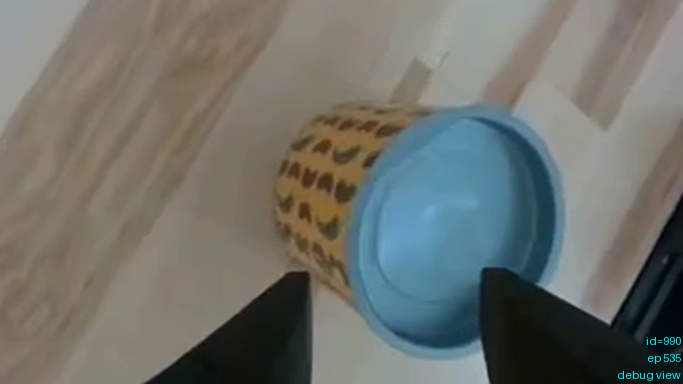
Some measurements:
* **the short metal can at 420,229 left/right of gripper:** Right
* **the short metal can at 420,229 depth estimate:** 0.18 m
